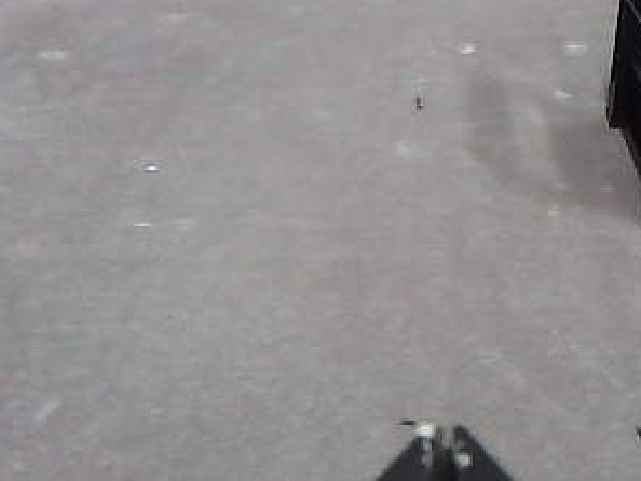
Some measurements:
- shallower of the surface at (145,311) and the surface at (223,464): surface at (223,464)
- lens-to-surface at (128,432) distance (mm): 311
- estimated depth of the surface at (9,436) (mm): 313
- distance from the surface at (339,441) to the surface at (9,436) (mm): 100
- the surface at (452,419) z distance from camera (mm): 305
